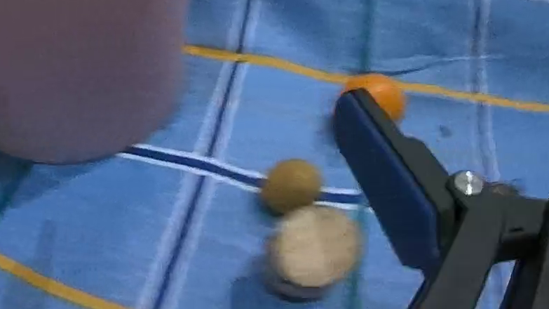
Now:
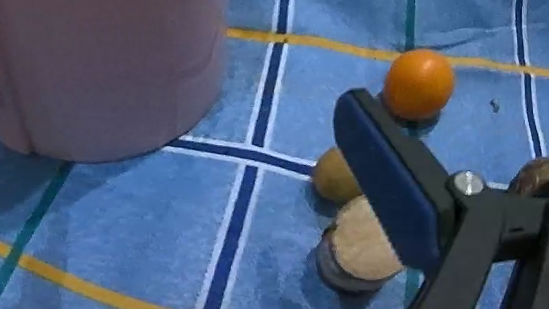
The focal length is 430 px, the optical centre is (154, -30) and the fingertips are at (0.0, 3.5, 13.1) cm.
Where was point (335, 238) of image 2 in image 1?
[277, 246]
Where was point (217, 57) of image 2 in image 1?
[174, 72]
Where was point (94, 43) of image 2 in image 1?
[61, 50]
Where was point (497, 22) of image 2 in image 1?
[453, 50]
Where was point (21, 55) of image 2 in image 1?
out of view
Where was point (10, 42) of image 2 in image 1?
out of view
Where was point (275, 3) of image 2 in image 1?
[235, 23]
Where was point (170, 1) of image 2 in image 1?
[134, 16]
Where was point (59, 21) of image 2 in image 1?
[30, 28]
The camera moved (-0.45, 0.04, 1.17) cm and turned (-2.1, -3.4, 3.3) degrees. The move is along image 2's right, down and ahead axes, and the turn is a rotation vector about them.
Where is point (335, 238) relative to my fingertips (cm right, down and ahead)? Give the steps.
Match in image 1: (277, 246)
Lens distortion: too large to triangulate
Estimated depth: about 11.3 cm
Right of the camera: about 6.0 cm
Down from the camera: about 8.9 cm
From the fingertips = (right, down, depth) - fingertips = (6.0, 8.9, 11.3) - (0.0, 3.5, 13.1) = (6.0, 5.4, -1.8) cm
Between the fingers? no
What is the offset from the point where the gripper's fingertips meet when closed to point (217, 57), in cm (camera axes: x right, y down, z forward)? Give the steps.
Match in image 1: (174, 72)
Lens distortion: too large to triangulate
Estimated depth: about 19.1 cm
Right of the camera = (x - centre x) * depth / focal length = (217 - 154) * 19.1 / 430 = 2.8 cm
Down from the camera = (y - centre y) * depth / focal length = (57 - (-30)) * 19.1 / 430 = 3.9 cm
From the fingertips = (right, down, depth) - fingertips = (2.8, 3.9, 19.1) - (0.0, 3.5, 13.1) = (2.8, 0.4, 6.0) cm
Between the fingers? no
